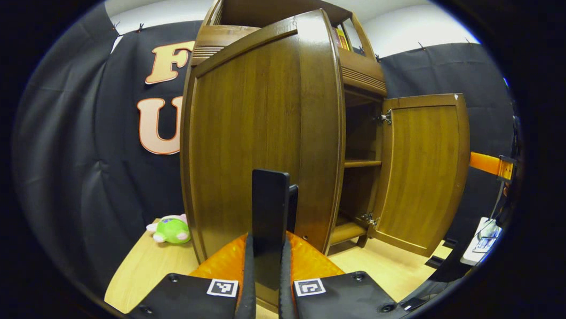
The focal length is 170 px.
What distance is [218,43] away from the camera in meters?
0.282

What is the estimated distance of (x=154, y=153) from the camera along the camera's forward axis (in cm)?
69.5

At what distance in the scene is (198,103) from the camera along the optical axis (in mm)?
280

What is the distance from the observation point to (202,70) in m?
0.258

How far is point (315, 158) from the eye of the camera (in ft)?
0.423

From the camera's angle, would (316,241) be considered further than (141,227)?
No

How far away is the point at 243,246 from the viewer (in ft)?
0.354

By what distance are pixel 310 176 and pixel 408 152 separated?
17.91 inches

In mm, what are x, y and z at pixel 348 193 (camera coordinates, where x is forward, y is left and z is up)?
(692, -285, -165)

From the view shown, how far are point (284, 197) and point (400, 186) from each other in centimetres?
50.8

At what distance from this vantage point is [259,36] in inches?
6.27

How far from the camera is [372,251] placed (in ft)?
1.703

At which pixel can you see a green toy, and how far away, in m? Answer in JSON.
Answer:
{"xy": [172, 230], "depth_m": 0.485}

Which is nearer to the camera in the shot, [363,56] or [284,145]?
[284,145]

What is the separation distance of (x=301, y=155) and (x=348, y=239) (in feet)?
1.821

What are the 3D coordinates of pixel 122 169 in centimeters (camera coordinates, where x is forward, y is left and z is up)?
(61.7, 86.4, -7.0)

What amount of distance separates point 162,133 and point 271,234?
86.4 cm

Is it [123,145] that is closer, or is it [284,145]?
[284,145]
